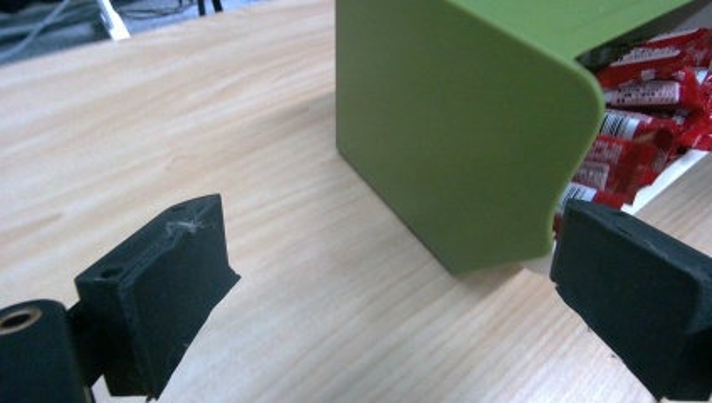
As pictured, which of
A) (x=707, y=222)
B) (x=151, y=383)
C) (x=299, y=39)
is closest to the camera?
(x=151, y=383)

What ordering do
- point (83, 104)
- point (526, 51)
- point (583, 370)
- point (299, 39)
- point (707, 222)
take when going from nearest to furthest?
point (526, 51), point (583, 370), point (707, 222), point (83, 104), point (299, 39)

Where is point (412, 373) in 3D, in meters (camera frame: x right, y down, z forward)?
(0.026, 0.080, 0.170)

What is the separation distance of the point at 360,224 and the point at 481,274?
0.075 m

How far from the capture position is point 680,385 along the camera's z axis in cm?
6.1

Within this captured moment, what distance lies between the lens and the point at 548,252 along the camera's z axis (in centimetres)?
13.6

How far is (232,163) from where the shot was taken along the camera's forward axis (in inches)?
9.77

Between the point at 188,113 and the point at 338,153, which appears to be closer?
the point at 338,153

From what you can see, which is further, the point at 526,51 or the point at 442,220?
the point at 442,220

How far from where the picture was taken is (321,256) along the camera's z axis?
207 millimetres

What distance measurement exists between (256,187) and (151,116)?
11.3 centimetres

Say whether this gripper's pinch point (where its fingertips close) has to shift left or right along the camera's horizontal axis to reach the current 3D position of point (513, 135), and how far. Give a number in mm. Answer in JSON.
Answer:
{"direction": "right", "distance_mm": 45}

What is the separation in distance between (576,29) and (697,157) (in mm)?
122

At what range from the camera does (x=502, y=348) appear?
17.8 cm

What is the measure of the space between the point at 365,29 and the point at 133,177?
0.176 metres

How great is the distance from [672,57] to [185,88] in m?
0.317

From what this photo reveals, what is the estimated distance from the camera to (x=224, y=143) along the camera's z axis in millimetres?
260

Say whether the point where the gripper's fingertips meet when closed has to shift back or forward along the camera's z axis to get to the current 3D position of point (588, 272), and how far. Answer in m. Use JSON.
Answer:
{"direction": "back", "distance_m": 0.037}

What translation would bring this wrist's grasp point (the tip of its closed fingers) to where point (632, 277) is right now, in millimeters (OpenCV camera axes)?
(42, 7, -47)

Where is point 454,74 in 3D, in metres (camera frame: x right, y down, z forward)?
(0.037, -0.048, 0.138)

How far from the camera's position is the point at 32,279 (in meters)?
0.191

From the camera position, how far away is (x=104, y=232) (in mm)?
211

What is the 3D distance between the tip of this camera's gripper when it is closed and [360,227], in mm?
108

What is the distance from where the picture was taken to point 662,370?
0.207ft

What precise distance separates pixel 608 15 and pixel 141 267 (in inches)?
6.10

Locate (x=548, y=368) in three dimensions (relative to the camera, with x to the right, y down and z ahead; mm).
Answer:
(92, 80, 173)

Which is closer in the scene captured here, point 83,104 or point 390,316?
point 390,316
